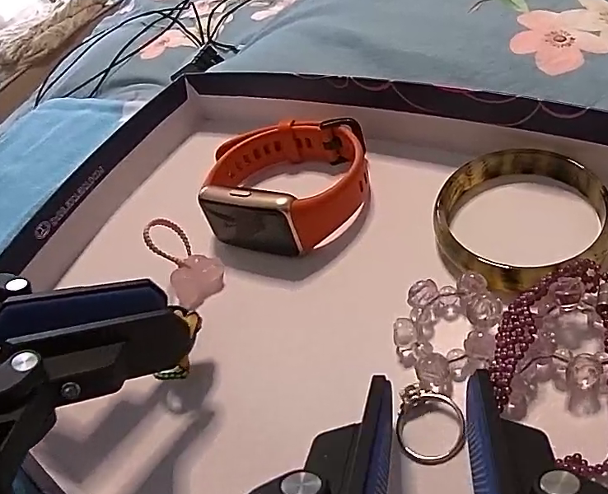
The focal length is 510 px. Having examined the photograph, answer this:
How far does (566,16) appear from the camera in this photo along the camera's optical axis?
1.157ft

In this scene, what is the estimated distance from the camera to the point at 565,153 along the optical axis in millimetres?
161

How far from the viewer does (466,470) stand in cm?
11.4

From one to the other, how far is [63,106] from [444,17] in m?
0.34

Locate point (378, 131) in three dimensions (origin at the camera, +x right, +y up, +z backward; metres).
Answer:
(0.030, 0.048, -0.206)

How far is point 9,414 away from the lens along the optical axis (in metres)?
0.10

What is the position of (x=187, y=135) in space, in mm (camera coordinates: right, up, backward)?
(-67, 61, -273)

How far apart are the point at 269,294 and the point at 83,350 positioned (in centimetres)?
7.1

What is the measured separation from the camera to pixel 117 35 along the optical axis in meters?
0.81

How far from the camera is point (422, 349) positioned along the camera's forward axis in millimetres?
139

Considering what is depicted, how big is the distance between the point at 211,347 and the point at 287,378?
33 mm

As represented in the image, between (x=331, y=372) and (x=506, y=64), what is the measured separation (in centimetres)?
29.4

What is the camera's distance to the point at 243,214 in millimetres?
179

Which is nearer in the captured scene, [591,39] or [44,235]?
[44,235]

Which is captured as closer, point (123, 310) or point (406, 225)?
point (123, 310)

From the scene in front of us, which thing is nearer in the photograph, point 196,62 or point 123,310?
point 123,310

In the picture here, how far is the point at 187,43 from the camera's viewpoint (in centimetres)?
70.2

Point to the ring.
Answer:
(430, 434)
